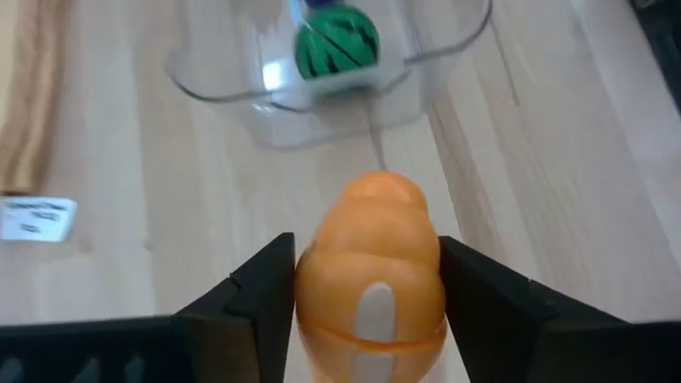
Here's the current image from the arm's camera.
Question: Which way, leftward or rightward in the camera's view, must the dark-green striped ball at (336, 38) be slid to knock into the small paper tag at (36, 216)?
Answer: Leftward

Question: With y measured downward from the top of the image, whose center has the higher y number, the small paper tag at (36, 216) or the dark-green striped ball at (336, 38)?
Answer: The small paper tag

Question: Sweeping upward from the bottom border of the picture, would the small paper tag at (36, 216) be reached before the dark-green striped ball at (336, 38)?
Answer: Yes

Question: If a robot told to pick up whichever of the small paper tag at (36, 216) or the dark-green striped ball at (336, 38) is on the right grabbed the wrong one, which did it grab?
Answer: The small paper tag

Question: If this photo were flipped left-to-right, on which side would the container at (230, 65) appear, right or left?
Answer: Right

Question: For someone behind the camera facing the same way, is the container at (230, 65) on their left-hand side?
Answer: Yes

